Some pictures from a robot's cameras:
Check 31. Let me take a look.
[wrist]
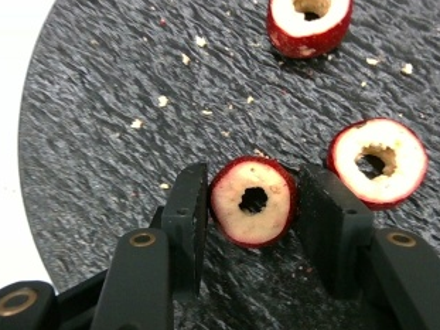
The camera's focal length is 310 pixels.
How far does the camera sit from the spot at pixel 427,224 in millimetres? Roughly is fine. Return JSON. {"value_mm": 101}
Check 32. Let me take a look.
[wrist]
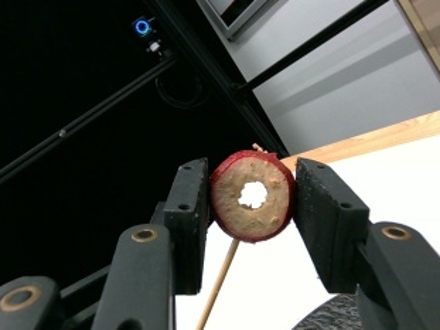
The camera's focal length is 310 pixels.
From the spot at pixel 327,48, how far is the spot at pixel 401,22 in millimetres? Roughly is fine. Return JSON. {"value_mm": 307}
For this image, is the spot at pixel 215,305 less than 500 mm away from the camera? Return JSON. {"value": true}
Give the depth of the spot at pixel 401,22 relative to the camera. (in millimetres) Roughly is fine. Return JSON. {"value_mm": 1184}
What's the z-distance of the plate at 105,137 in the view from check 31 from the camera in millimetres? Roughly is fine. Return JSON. {"value_mm": 129}
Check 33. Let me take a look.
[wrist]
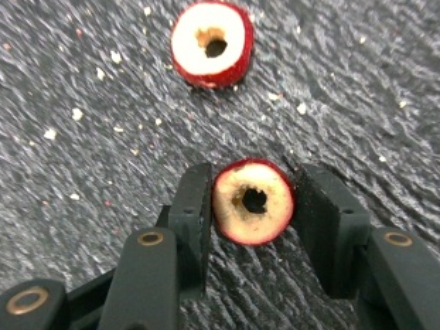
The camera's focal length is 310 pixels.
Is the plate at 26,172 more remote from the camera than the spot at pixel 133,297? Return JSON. {"value": true}
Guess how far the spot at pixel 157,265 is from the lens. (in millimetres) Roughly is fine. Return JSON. {"value_mm": 60}
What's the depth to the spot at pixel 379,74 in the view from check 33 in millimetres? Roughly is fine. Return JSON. {"value_mm": 107}
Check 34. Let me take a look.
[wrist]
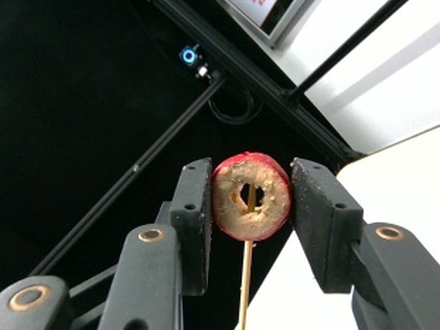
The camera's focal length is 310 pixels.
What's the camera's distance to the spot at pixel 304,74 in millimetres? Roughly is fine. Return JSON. {"value_mm": 1639}
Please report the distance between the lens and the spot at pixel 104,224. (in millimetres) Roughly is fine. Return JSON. {"value_mm": 1178}
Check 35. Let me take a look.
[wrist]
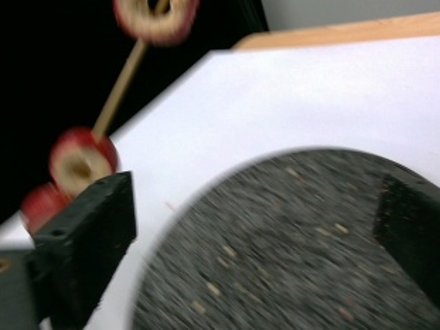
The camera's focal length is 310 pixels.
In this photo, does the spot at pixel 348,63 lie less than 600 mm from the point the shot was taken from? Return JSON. {"value": true}
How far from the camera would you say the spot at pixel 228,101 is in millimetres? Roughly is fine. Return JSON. {"value_mm": 427}
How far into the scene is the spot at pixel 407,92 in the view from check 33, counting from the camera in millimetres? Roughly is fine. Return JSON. {"value_mm": 104}
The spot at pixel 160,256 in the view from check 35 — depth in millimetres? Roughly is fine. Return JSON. {"value_mm": 239}
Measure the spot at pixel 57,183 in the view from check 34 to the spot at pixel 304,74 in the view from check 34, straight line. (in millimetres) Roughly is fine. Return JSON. {"value_mm": 1294}
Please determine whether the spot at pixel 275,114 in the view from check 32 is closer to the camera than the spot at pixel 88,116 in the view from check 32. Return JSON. {"value": false}
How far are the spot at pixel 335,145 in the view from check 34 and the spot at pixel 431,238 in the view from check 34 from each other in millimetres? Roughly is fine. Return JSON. {"value_mm": 1348}
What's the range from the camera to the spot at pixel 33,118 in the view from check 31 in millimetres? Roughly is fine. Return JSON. {"value_mm": 128}
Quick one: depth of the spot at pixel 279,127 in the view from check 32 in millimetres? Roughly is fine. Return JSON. {"value_mm": 1802}
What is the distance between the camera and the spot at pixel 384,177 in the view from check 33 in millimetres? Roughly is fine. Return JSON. {"value_mm": 108}
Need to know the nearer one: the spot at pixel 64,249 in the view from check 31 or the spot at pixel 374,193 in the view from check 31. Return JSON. {"value": "spot at pixel 374,193 in the view from check 31"}
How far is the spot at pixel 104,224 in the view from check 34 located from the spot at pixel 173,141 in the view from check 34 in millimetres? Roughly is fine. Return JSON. {"value_mm": 446}
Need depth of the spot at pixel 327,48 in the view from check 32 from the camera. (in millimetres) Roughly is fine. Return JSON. {"value_mm": 1401}
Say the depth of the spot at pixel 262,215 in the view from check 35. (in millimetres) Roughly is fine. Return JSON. {"value_mm": 232}
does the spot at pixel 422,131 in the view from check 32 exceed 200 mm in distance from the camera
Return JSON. {"value": true}
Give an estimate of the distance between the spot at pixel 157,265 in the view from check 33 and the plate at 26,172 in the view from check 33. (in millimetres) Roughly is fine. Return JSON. {"value_mm": 102}
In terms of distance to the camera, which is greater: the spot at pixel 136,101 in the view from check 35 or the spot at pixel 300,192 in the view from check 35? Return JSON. {"value": "spot at pixel 136,101 in the view from check 35"}
